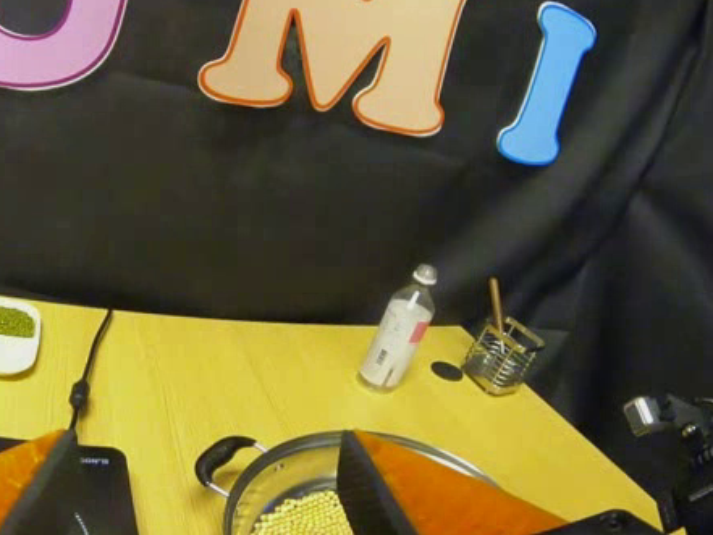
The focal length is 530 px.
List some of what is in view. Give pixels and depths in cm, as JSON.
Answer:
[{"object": "pot", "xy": [265, 500], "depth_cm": 38.1}]

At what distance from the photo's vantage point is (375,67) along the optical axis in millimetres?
624

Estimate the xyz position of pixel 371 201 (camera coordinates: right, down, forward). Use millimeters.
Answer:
(22, -104, 725)

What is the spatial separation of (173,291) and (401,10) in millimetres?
530

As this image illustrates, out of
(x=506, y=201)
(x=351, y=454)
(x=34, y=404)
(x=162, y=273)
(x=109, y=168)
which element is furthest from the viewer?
(x=506, y=201)

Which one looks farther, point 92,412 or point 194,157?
point 194,157

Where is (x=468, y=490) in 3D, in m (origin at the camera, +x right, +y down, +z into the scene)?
(0.033, 0.066, 0.124)

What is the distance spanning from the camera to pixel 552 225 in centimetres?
88.4

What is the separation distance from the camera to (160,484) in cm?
39.9

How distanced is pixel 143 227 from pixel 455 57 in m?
0.504

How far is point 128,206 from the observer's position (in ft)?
1.961

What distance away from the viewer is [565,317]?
107.8cm

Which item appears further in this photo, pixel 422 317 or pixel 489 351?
pixel 489 351

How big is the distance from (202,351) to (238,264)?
148 mm

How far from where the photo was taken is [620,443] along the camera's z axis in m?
0.913

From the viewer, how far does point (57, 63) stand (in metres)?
0.480

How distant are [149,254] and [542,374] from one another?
911mm

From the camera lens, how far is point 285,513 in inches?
15.41
